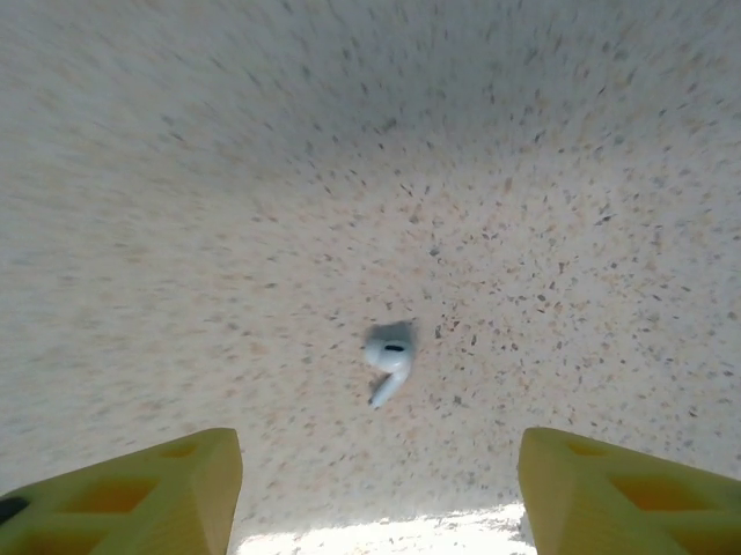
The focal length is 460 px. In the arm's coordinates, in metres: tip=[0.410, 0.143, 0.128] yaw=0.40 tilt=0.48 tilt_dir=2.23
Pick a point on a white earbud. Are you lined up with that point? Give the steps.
White earbud: pixel (391, 355)
Where the gripper would land: (409, 363)
Gap right in the picture ≈ -0.007 m
Gap up in the picture ≈ 0.003 m
Picture right, in the arm's axes = (cos(yaw), sin(yaw)) = (cos(0.40), sin(0.40)) = (0.921, 0.389)
Picture up, in the arm's axes = (-sin(yaw), cos(yaw)) = (-0.389, 0.921)
Move = gap right * picture right + gap up * picture up = -0.007 * (0.921, 0.389) + 0.003 * (-0.389, 0.921) = (-0.008, 0.000) m
New position = tip + move = (0.410, 0.143) + (-0.008, 0.000) = (0.402, 0.143) m
Distance to move = sqrt((-0.008)^2 + 0.000^2) = 0.008 m
Lined up (within 0.02 m)? 0.008 < 0.02, so yes
